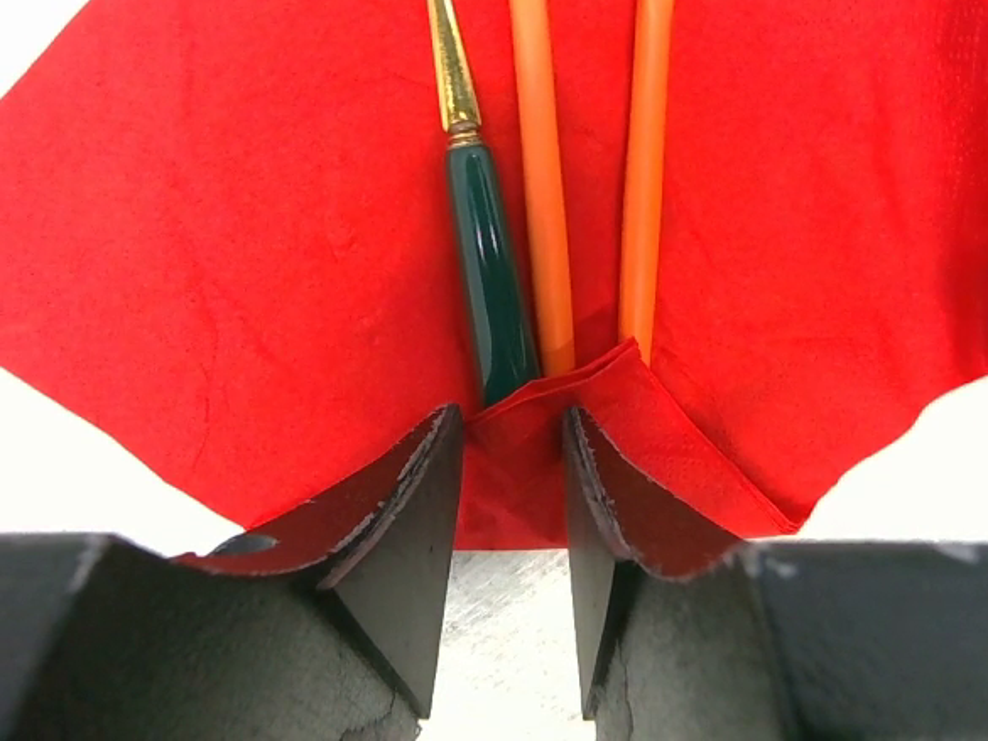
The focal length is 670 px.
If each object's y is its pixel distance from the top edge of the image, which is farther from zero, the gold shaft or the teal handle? the teal handle
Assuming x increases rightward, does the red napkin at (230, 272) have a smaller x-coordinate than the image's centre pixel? yes
